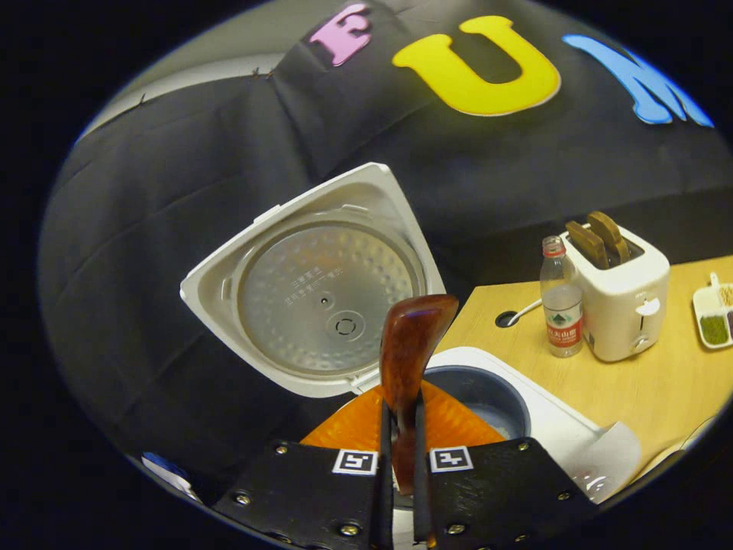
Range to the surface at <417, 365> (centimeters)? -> 9.2 centimeters
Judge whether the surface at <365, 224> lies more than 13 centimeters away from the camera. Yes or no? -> Yes
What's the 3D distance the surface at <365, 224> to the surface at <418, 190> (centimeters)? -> 41.4 centimeters
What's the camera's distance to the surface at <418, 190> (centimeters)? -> 56.0 centimeters
